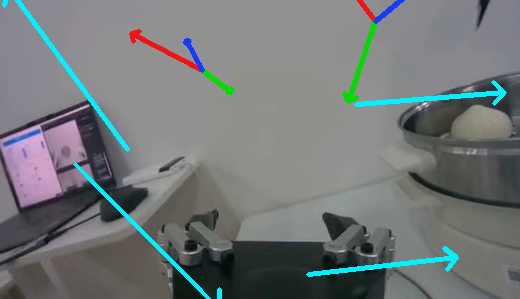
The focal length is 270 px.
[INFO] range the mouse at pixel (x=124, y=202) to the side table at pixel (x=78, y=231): 10.0 cm
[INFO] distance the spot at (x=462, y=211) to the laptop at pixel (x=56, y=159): 94.6 cm
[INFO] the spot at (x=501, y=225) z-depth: 28.8 cm
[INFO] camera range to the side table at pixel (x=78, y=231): 48.6 cm
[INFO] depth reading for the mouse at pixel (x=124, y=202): 49.1 cm
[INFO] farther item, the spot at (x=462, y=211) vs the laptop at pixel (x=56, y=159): the laptop at pixel (x=56, y=159)
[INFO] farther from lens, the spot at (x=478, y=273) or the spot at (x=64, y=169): the spot at (x=64, y=169)
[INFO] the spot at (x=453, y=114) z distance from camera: 43.5 cm
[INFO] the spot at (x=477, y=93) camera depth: 42.5 cm
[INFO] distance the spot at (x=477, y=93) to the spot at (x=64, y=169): 98.6 cm
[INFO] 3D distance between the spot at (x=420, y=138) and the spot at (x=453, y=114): 15.9 cm
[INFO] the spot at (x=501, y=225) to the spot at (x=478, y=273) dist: 9.6 cm
